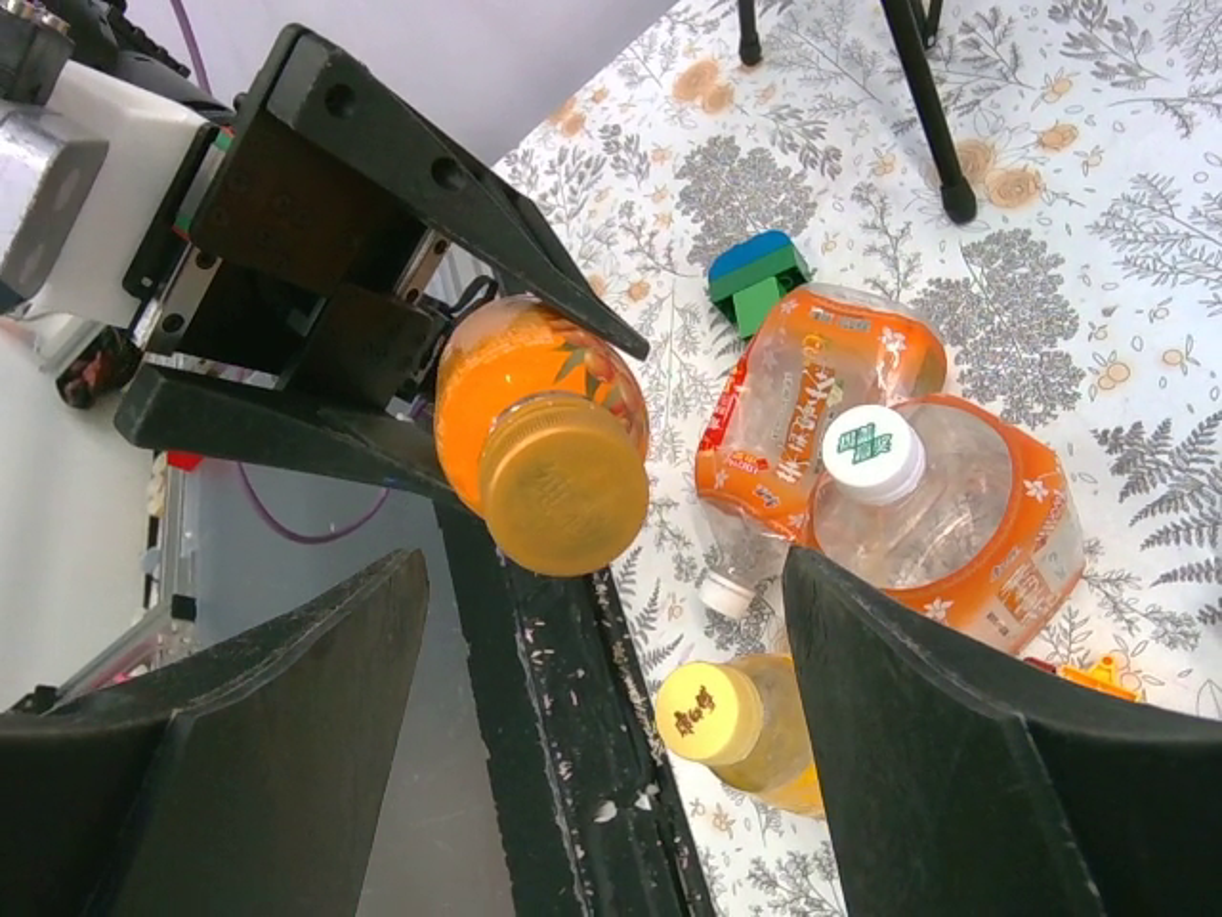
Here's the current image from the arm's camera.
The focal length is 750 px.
- To bring the white cap seen at (871, 447) into the middle of the view after focusing on the yellow cap seen at (562, 469), should I tell the operator to pan right or left?
a. right b. left
- a
- Were the wrist camera rolled upside down about its lens axis, would the white cap seen at (871, 447) show up to the left or right of the orange bottle seen at (541, 419)?
a. left b. right
- a
- Suppose this picture is shown in an ordinary, unmirrored preview. Does the orange bottle seen at (541, 419) appear on the right or left side of the yellow bottle seen at (732, 717)?
a. left b. right
- a
- Looking from the bottom of the picture upward, is the yellow bottle seen at (732, 717) seen earlier than the white cap seen at (871, 447)?
a. yes b. no
- a
